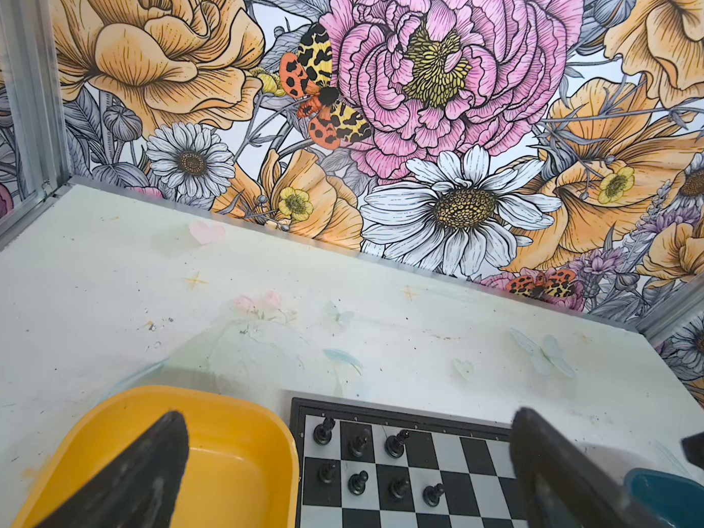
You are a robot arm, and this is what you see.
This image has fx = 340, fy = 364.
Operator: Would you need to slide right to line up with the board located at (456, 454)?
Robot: Yes.
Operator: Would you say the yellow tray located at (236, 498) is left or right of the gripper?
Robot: left
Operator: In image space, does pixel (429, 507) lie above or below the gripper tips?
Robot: Below.
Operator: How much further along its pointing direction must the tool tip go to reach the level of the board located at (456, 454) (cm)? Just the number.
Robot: 17
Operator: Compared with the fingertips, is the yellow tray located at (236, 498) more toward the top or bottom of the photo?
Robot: Bottom.
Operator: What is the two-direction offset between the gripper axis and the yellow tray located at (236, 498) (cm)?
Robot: left by 9 / down by 22
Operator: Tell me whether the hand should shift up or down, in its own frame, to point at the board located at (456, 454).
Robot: down
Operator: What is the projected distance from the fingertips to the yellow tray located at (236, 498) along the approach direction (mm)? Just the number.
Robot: 104
